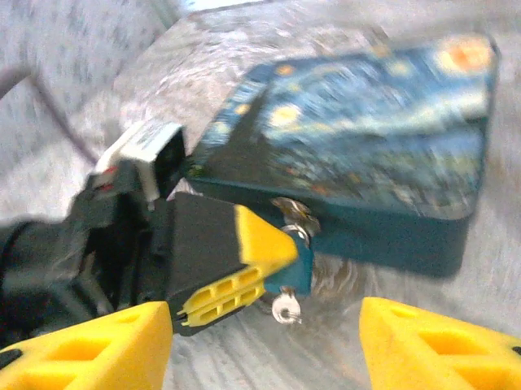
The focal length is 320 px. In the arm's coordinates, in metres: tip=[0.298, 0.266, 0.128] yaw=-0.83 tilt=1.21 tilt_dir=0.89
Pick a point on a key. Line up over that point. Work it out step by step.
Key: pixel (284, 309)
Going straight down, the gripper lands at: (302, 353)
Offset right in the picture ≈ -0.016 m
Offset up in the picture ≈ 0.033 m
Picture right, in the arm's axes = (cos(yaw), sin(yaw)) = (cos(-0.83), sin(-0.83)) = (0.675, -0.738)
Picture up, in the arm's axes = (-sin(yaw), cos(yaw)) = (0.738, 0.675)
Move = offset right · picture right + offset up · picture up = -0.016 · (0.675, -0.738) + 0.033 · (0.738, 0.675) = (0.014, 0.034) m
Target = tip + move = (0.298, 0.266) + (0.014, 0.034) = (0.312, 0.300) m
Length of the move = √(0.014² + 0.034²) = 0.037 m
Lined up before the move (within 0.02 m)? 0.037 ≥ 0.02, so no
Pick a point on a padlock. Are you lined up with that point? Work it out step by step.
Padlock: pixel (303, 256)
Going straight down, the gripper lands at: (302, 353)
Offset right in the picture ≈ -0.001 m
Offset up in the picture ≈ 0.057 m
Picture right, in the arm's axes = (cos(yaw), sin(yaw)) = (cos(-0.83), sin(-0.83)) = (0.675, -0.738)
Picture up, in the arm's axes = (-sin(yaw), cos(yaw)) = (0.738, 0.675)
Move = offset right · picture right + offset up · picture up = -0.001 · (0.675, -0.738) + 0.057 · (0.738, 0.675) = (0.041, 0.039) m
Target = tip + move = (0.298, 0.266) + (0.041, 0.039) = (0.339, 0.305) m
Length of the move = √(0.041² + 0.039²) = 0.057 m
Lined up (within 0.02 m)? 0.057 ≥ 0.02, so no
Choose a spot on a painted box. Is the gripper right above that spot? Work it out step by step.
Painted box: pixel (365, 138)
Going straight down, the gripper lands at: (302, 353)
Offset right in the picture ≈ 0.047 m
Offset up in the picture ≈ 0.102 m
Picture right, in the arm's axes = (cos(yaw), sin(yaw)) = (cos(-0.83), sin(-0.83)) = (0.675, -0.738)
Picture up, in the arm's axes = (-sin(yaw), cos(yaw)) = (0.738, 0.675)
Move = offset right · picture right + offset up · picture up = 0.047 · (0.675, -0.738) + 0.102 · (0.738, 0.675) = (0.107, 0.034) m
Target = tip + move = (0.298, 0.266) + (0.107, 0.034) = (0.405, 0.300) m
Length of the move = √(0.107² + 0.034²) = 0.112 m
Lined up (within 0.02 m)? 0.112 ≥ 0.02, so no
